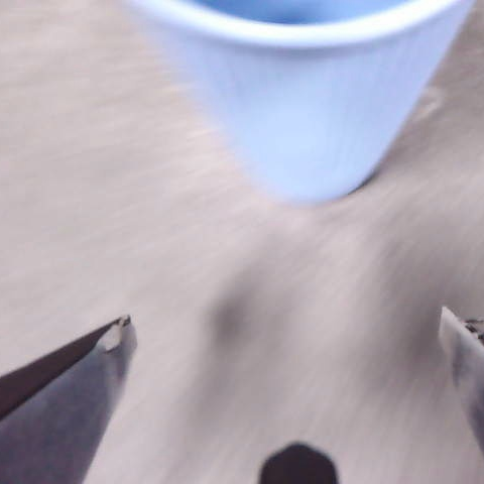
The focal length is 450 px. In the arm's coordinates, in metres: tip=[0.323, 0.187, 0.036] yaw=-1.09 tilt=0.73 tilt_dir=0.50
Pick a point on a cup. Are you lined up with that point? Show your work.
Cup: at (311, 85)
Going straight down, the gripper lands at: (291, 342)
Offset right in the image ≈ 0.004 m
Offset up in the image ≈ 0.032 m
Image right, in the arm's axes = (cos(yaw), sin(yaw)) = (cos(-1.09), sin(-1.09)) = (0.462, -0.887)
Image up, in the arm's axes = (-sin(yaw), cos(yaw)) = (0.887, 0.462)
Move = offset right × image right + offset up × image up = 0.004 × (0.462, -0.887) + 0.032 × (0.887, 0.462) = (0.030, 0.011) m
Goal = tip + move = (0.323, 0.187) + (0.030, 0.011) = (0.353, 0.198) m
Distance to move = √(0.030² + 0.011²) = 0.032 m
Lined up (within 0.02 m)? 0.032 ≥ 0.02, so no
